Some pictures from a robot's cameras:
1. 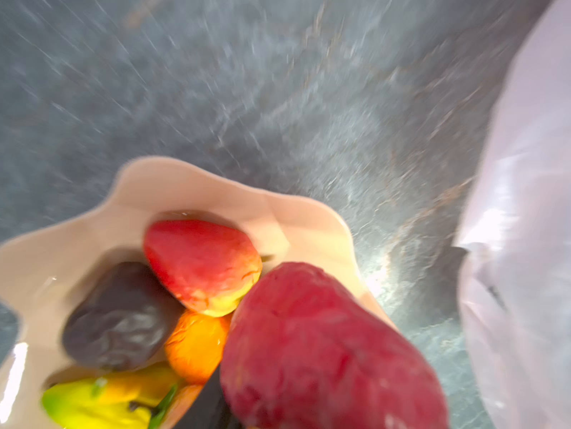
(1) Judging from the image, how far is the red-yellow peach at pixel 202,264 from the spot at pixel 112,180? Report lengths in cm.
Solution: 11.6 centimetres
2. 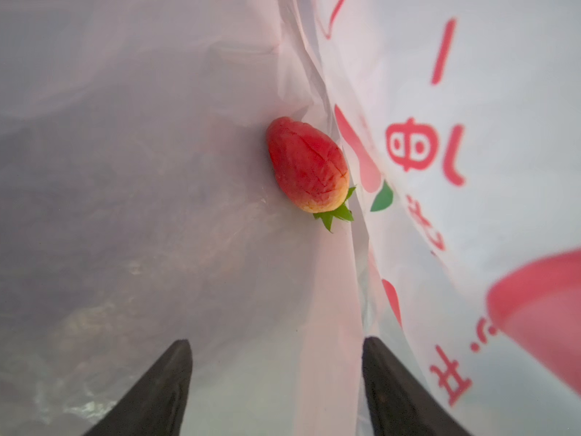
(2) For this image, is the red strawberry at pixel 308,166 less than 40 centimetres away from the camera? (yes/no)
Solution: yes
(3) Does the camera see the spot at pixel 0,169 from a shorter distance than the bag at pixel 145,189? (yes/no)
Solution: yes
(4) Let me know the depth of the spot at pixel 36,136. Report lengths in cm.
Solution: 8.8 centimetres
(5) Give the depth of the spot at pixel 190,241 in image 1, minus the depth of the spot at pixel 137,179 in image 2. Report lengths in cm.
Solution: 3.3 centimetres
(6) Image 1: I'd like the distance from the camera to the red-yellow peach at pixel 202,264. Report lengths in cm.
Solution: 14.4 centimetres
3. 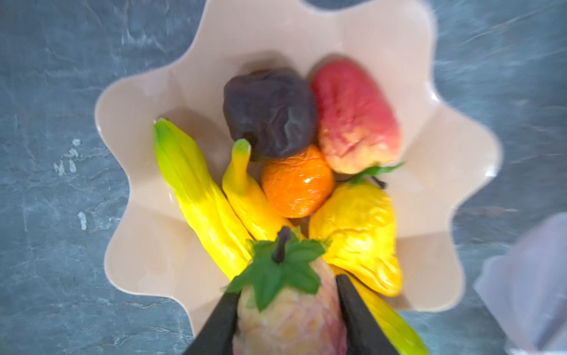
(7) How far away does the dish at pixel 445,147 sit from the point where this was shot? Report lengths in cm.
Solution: 14.1 centimetres
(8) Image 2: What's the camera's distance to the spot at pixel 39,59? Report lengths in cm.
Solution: 8.7 centimetres
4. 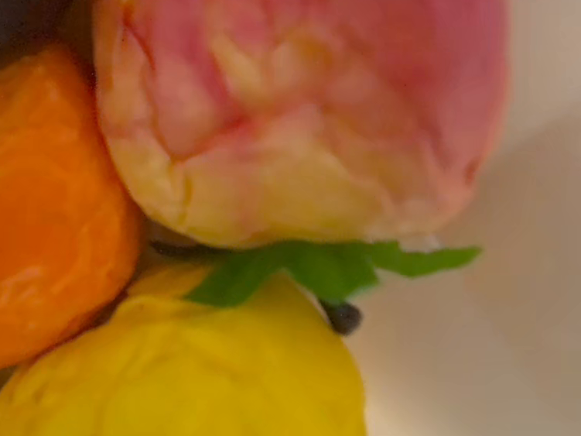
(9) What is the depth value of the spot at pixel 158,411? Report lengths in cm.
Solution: 6.8 centimetres
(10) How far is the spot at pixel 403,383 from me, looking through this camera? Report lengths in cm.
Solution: 12.0 centimetres
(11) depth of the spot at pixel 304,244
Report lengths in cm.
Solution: 7.8 centimetres
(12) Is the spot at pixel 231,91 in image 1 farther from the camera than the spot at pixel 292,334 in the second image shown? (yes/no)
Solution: no
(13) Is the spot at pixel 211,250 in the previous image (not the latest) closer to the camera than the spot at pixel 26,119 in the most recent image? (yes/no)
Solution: no
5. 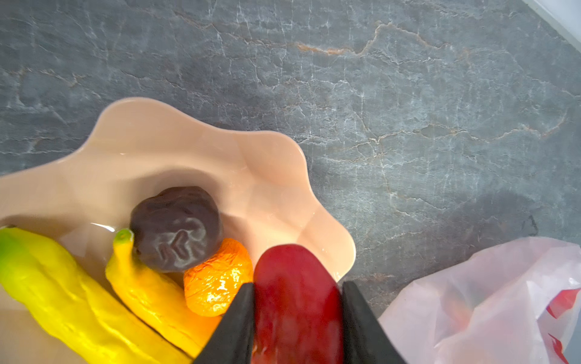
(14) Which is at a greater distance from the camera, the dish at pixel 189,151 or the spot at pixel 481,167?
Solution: the spot at pixel 481,167
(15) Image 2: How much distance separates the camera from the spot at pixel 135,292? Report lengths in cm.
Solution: 12.0 centimetres
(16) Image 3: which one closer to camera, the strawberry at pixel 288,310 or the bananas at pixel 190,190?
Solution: the strawberry
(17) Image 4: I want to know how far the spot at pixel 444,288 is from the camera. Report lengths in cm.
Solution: 11.6 centimetres
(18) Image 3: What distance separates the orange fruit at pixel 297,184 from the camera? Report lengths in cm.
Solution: 14.6 centimetres
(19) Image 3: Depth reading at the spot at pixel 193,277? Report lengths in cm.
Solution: 15.8 centimetres
